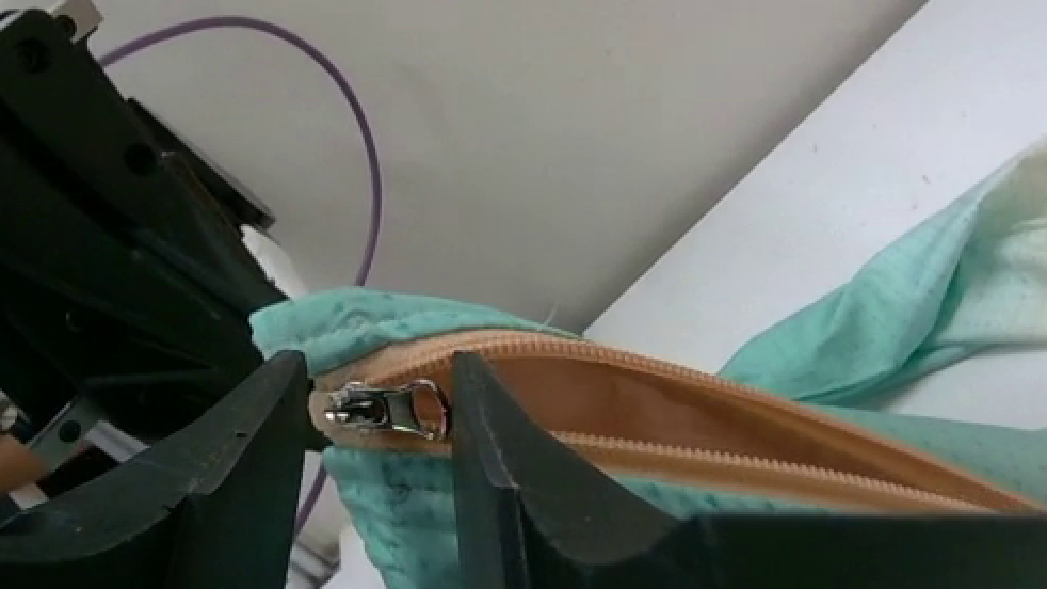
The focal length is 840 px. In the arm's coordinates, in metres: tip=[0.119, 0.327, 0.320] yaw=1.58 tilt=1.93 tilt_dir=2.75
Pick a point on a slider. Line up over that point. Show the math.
Slider: at (391, 412)
Where the gripper would land: (416, 405)
Offset right in the picture ≈ -0.005 m
Offset up in the picture ≈ 0.000 m
Picture right, in the arm's axes = (cos(yaw), sin(yaw)) = (cos(1.58), sin(1.58)) = (-0.009, 1.000)
Picture up, in the arm's axes = (-sin(yaw), cos(yaw)) = (-1.000, -0.009)
Move = offset right × picture right + offset up × picture up = -0.005 × (-0.009, 1.000) + 0.000 × (-1.000, -0.009) = (0.000, -0.005) m
Target = tip + move = (0.119, 0.327) + (0.000, -0.005) = (0.119, 0.322) m
Length of the move = √(0.000² + (-0.005)²) = 0.005 m
Lined up before moving (within 0.02 m)? 0.005 < 0.02, so yes
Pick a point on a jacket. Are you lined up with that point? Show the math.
Jacket: at (903, 293)
Where the gripper would land: (416, 405)
Offset right in the picture ≈ 0.119 m
Offset up in the picture ≈ 0.286 m
Picture right, in the arm's axes = (cos(yaw), sin(yaw)) = (cos(1.58), sin(1.58)) = (-0.009, 1.000)
Picture up, in the arm's axes = (-sin(yaw), cos(yaw)) = (-1.000, -0.009)
Move = offset right × picture right + offset up × picture up = 0.119 × (-0.009, 1.000) + 0.286 × (-1.000, -0.009) = (-0.287, 0.116) m
Target = tip + move = (0.119, 0.327) + (-0.287, 0.116) = (-0.168, 0.443) m
Length of the move = √((-0.287)² + 0.116²) = 0.310 m
Lined up (within 0.02 m)? 0.310 ≥ 0.02, so no
